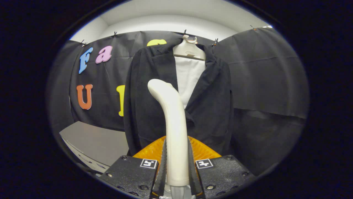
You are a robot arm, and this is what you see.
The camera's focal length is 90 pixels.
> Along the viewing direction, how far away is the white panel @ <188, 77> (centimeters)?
It's about 27.2 cm away.
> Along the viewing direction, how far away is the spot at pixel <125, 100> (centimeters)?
It's about 26.8 cm away.
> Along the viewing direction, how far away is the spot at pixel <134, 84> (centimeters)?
It's about 25.5 cm away.
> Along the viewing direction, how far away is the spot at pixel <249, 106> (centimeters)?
It's about 43.4 cm away.
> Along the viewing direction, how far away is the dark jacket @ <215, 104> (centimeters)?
It's about 28.3 cm away.
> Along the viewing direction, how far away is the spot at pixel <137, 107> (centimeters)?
It's about 25.2 cm away.
